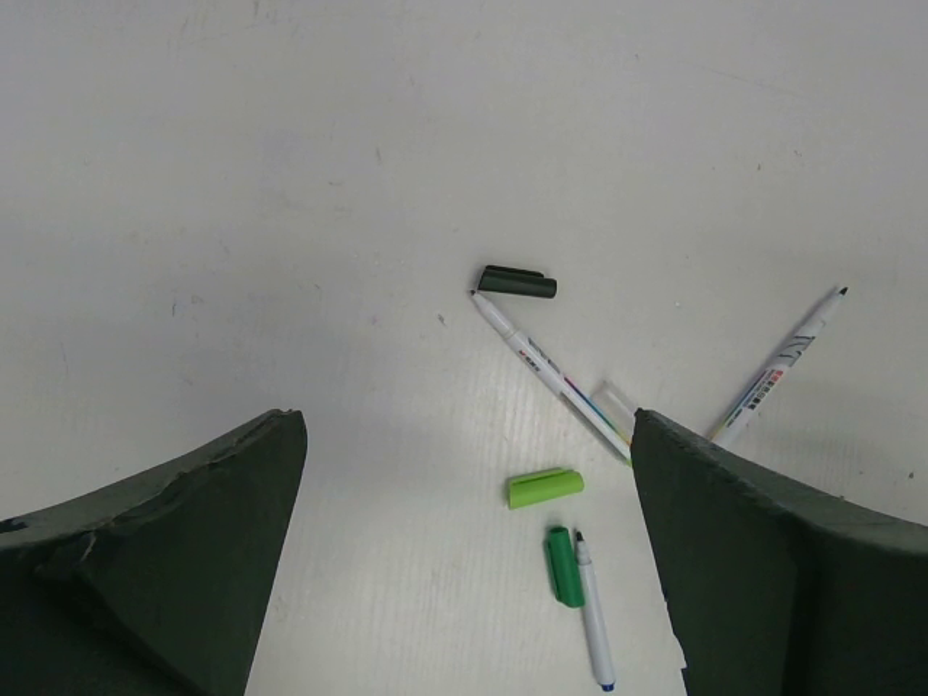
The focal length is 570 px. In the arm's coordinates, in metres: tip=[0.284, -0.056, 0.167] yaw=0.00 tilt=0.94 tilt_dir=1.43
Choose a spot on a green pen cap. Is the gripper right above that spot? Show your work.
Green pen cap: at (558, 544)
Spot straight below the gripper: (412, 403)
Offset right in the image ≈ 0.077 m
Offset up in the image ≈ -0.074 m
Image right, in the arm's axes = (cos(yaw), sin(yaw)) = (cos(0.00), sin(0.00)) = (1.000, 0.000)
Image up, in the arm's axes = (-sin(yaw), cos(yaw)) = (0.000, 1.000)
Move = offset right · image right + offset up · image up = 0.077 · (1.000, 0.000) + (-0.074) · (0.000, 1.000) = (0.077, -0.074) m
Goal = tip + move = (0.284, -0.056) + (0.077, -0.074) = (0.361, -0.130) m
Length of the move = √(0.077² + (-0.074)²) = 0.107 m
Lined up (within 0.02 m)? 0.107 ≥ 0.02, so no
